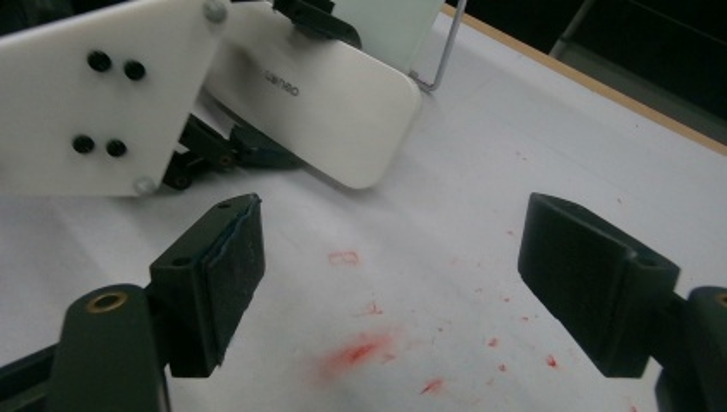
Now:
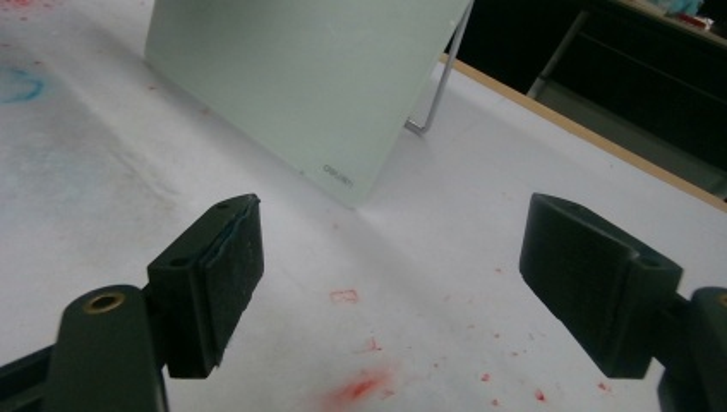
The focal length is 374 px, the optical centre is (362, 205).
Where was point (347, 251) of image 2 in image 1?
[347, 212]
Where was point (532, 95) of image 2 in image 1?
[553, 55]
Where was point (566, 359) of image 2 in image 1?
hidden
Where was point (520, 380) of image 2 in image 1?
[530, 345]
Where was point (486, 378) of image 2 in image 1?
[493, 343]
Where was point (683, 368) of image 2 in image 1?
on the gripper
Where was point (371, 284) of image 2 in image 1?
[372, 245]
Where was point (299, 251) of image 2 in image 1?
[296, 212]
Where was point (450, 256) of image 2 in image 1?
[458, 218]
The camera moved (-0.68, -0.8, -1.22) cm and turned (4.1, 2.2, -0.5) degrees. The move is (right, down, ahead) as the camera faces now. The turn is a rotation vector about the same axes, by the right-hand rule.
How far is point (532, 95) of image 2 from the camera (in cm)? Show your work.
Same point in image 1: (553, 55)
Lens distortion: small
Corrected for the turn = (553, 55) rotated by (-4.1, -2.2, 0.5) degrees = (532, 89)
Disparity in y = 89 - 95 = -6 px, too small to triangulate
Depth ≈ 163.2 cm
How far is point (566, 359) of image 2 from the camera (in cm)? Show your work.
Same point in image 1: hidden, so can't triangulate
Depth ≈ 19.4 cm
